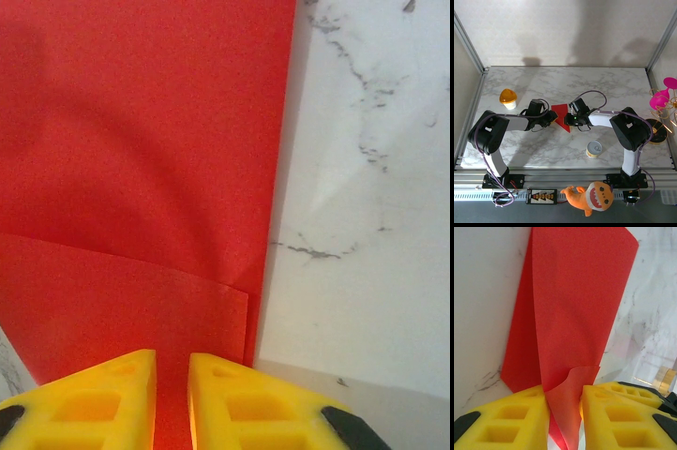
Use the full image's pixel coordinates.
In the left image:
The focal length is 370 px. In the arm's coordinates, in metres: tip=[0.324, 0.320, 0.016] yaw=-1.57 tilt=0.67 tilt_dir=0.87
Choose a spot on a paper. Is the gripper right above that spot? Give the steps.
Paper: at (136, 140)
Where the gripper would land: (177, 369)
Gap right in the image ≈ -0.011 m
Gap up in the image ≈ 0.058 m
Image right, in the arm's axes = (cos(yaw), sin(yaw)) = (cos(-1.57), sin(-1.57)) = (0.001, -1.000)
Image up, in the arm's axes = (-sin(yaw), cos(yaw)) = (1.000, 0.001)
Move = gap right × image right + gap up × image up = -0.011 × (0.001, -1.000) + 0.058 × (1.000, 0.001) = (0.058, 0.011) m
Target = tip + move = (0.324, 0.320) + (0.058, 0.011) = (0.382, 0.331) m
Length of the move = √(0.058² + 0.011²) = 0.059 m
Lined up (within 0.02 m)? 0.059 ≥ 0.02, so no
